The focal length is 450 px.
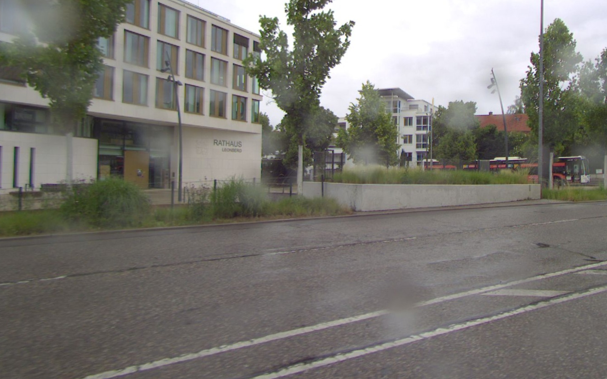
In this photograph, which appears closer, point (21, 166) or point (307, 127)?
point (307, 127)

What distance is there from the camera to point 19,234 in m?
8.74

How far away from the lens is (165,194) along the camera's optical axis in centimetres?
1264

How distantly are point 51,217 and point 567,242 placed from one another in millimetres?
10200

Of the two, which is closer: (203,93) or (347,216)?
(347,216)

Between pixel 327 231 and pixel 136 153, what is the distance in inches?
1532

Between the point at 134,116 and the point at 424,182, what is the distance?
112ft

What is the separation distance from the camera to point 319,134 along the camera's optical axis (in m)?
70.2

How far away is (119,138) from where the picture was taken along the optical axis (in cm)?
4359

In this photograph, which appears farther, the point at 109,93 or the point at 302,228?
the point at 109,93

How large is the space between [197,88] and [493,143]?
39444 mm

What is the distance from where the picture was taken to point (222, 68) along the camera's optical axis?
160 ft

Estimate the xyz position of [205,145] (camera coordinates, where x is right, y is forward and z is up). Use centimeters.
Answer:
(-1035, 4918, 459)

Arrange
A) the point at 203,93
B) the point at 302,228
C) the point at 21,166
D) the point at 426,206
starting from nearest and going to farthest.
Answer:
the point at 302,228 < the point at 426,206 < the point at 21,166 < the point at 203,93

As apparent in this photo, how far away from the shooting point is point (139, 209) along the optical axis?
10.9 metres

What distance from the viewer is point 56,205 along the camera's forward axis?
10.3 meters

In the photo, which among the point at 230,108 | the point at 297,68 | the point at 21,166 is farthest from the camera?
the point at 230,108

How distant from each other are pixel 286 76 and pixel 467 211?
6.39m

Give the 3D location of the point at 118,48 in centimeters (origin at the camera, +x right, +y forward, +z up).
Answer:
(-1524, 3852, 1126)

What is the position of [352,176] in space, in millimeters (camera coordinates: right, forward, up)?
(1517, 13772, 378)

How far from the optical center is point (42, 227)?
9.42 m

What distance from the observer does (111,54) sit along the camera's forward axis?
38.2 meters

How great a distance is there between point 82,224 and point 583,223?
11.4 m
